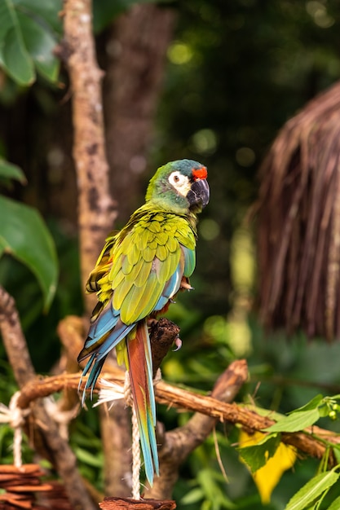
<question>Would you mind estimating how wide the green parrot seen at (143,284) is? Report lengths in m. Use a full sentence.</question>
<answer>A gripper closing on the green parrot seen at (143,284) needs an opening of about 0.105 m.</answer>
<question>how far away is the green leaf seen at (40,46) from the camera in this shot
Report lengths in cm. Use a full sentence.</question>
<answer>From the lens, the green leaf seen at (40,46) is about 171.5 cm away.</answer>
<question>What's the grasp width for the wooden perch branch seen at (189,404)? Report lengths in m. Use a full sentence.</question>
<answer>The true width of the wooden perch branch seen at (189,404) is 0.020 m.</answer>
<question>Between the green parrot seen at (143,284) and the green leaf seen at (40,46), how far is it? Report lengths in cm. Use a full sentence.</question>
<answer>Measured in 3D, the distance from the green leaf seen at (40,46) to the green parrot seen at (143,284) is 70.5 cm.</answer>
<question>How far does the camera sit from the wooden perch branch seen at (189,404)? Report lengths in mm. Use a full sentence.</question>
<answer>From the lens, the wooden perch branch seen at (189,404) is about 1255 mm away.</answer>
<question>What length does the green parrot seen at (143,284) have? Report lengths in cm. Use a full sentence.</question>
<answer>The longest measurement of the green parrot seen at (143,284) is around 34.0 cm.</answer>
